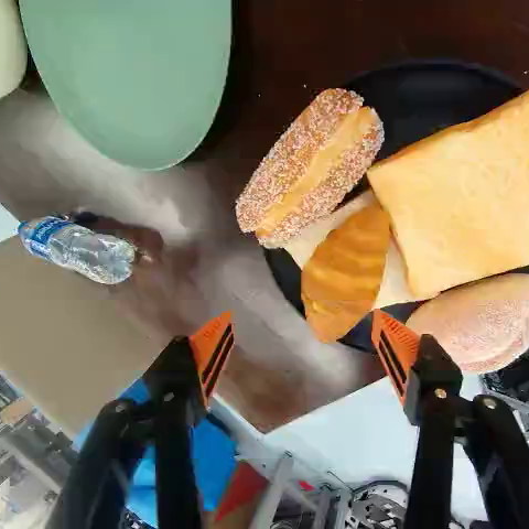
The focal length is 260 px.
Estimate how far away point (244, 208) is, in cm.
20.4
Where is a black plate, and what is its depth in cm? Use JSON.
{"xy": [420, 98], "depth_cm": 18.0}
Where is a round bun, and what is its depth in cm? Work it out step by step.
Pixel: (486, 320)
Endpoints: (470, 284), (496, 370)
Apparent span = √((496 − 470)² + (370 − 284)²) = 90 px
Physical span ≈ 6.7 cm
Depth = focal length × physical span ÷ apparent span = 260 × 6.7 ÷ 90 = 19.4 cm
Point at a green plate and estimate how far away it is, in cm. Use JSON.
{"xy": [131, 68], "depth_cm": 24.6}
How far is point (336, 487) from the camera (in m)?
2.02
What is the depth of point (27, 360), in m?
0.48
